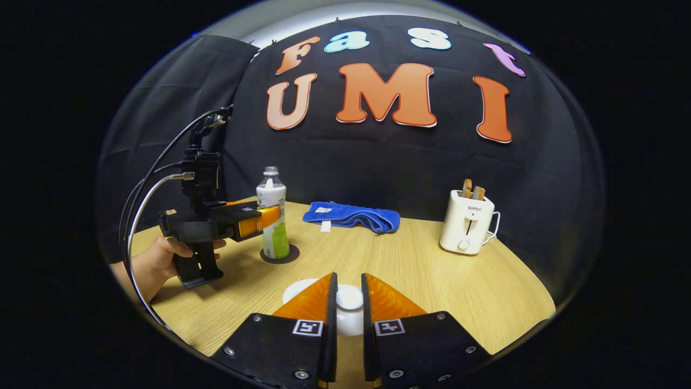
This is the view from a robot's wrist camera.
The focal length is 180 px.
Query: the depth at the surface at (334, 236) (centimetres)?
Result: 47.1 cm
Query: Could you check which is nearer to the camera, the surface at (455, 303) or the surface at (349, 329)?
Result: the surface at (349, 329)
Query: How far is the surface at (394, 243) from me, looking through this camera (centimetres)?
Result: 43.5 cm
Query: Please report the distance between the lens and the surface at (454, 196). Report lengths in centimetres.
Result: 37.3 cm
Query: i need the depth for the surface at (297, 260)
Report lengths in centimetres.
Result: 33.2 cm
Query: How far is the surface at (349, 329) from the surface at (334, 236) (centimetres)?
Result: 39.4 cm
